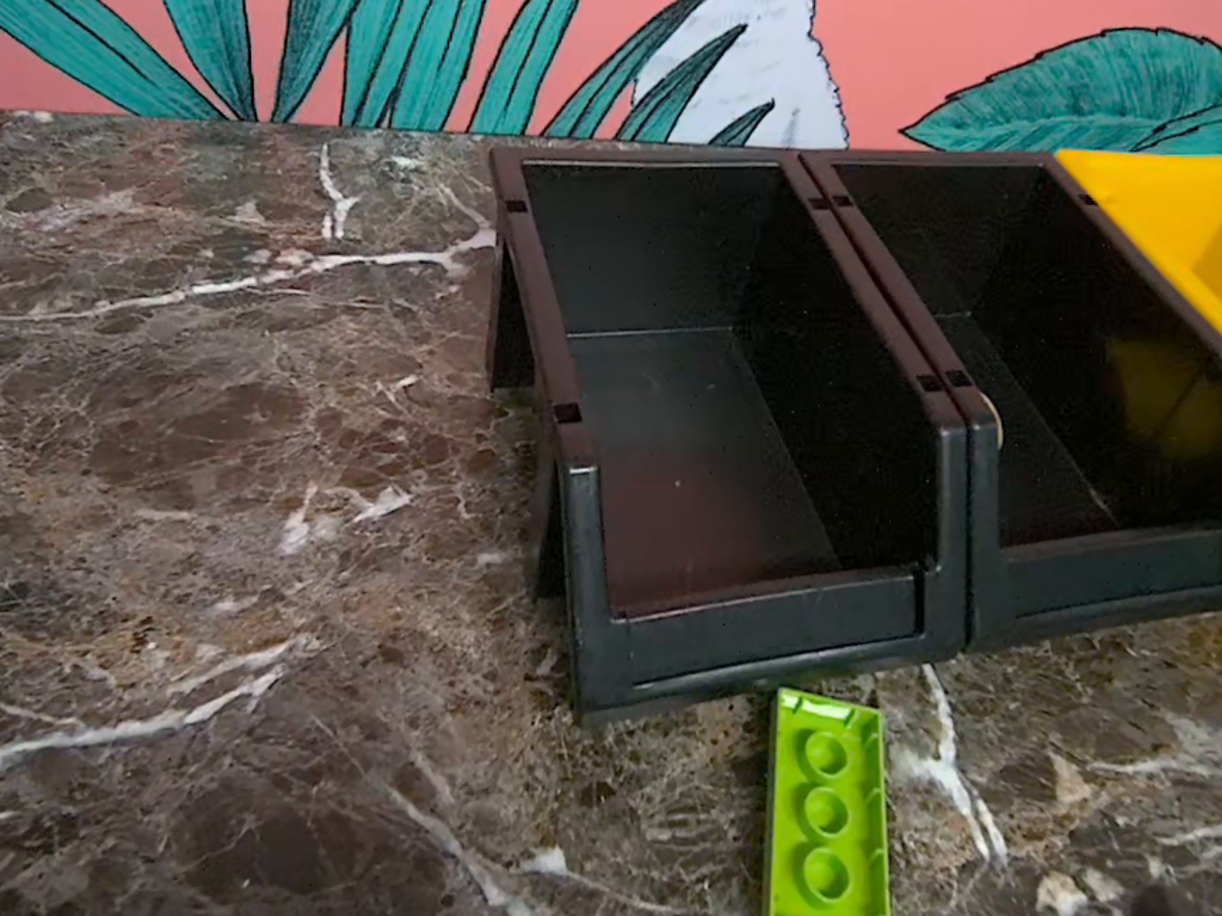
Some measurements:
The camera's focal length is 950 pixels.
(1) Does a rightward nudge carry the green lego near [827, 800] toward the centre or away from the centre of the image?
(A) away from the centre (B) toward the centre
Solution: (A)
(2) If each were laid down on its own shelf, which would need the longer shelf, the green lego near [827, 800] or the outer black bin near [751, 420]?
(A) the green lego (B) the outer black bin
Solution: (B)
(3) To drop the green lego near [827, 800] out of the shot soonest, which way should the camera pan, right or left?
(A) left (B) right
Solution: (A)
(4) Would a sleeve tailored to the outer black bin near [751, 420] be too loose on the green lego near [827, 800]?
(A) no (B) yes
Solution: (B)
